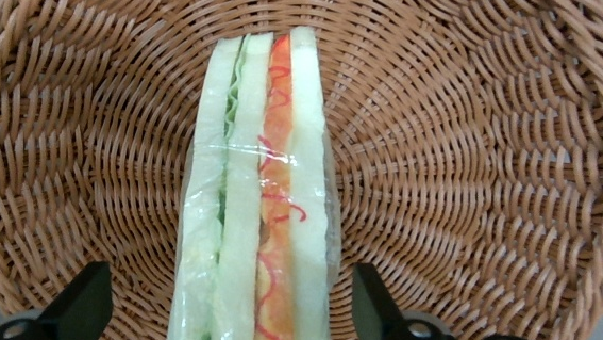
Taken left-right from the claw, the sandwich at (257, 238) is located 0.9 cm to the right.
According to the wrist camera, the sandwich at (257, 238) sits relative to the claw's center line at 2.4 cm up.
